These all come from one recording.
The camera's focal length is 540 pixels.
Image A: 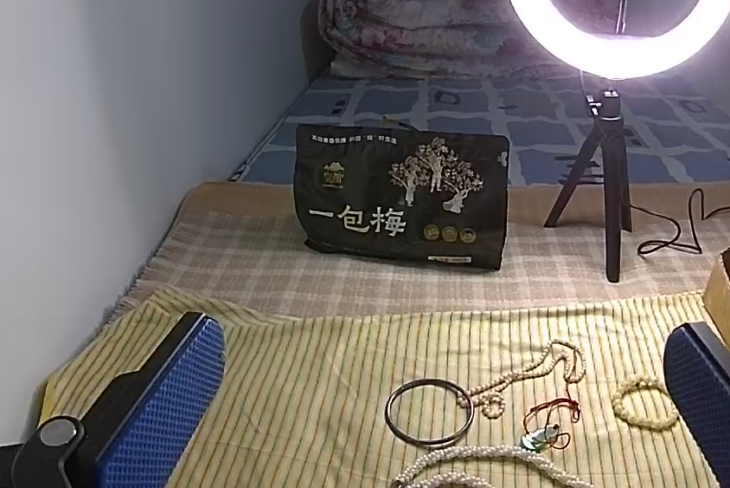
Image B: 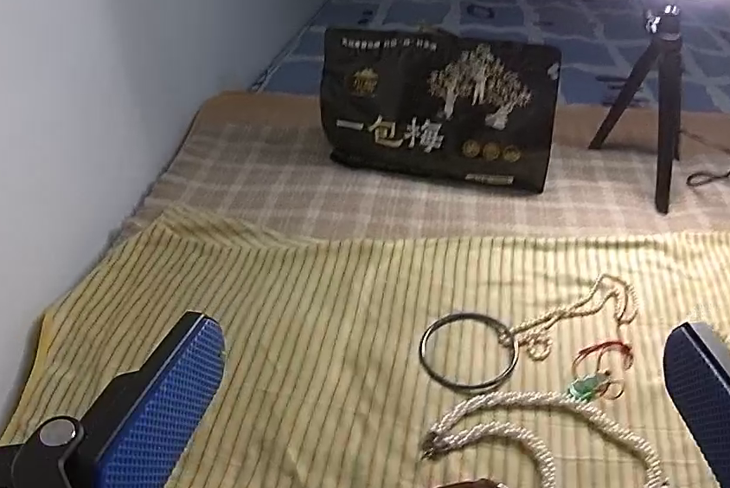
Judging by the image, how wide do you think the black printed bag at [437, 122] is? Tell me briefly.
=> 14.7 cm, roughly.
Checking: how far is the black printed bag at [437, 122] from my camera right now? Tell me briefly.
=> Depth: 51.8 cm.
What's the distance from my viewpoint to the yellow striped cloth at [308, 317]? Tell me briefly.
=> Around 38.8 cm.
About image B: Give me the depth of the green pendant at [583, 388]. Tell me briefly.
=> Looks like 33.8 cm.
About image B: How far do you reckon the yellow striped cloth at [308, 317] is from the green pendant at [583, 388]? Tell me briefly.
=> The distance is about 20.9 cm.
